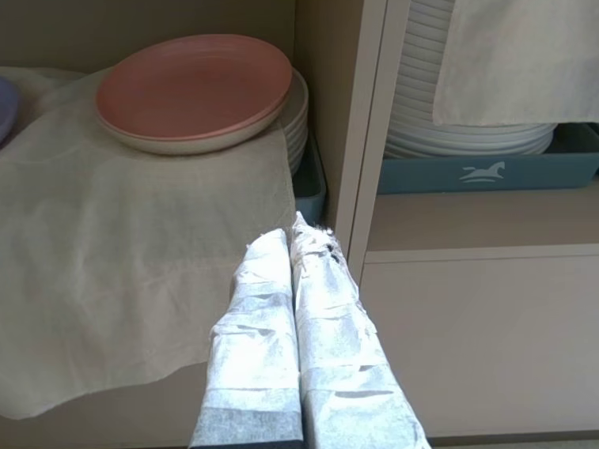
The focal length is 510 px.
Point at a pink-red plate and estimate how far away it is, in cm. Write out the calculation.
Pixel: (201, 84)
Opposite edges: (97, 104), (292, 72)
Apparent span = sqrt((292 - 97)**2 + (104 - 72)**2) = 198 px
Actual span ~ 19.1 cm
Distance from the camera = focal length * actual span / apparent span = 510 * 19.1 / 198 = 49.2 cm
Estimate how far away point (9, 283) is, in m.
0.466
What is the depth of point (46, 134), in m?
0.483
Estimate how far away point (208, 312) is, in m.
0.487
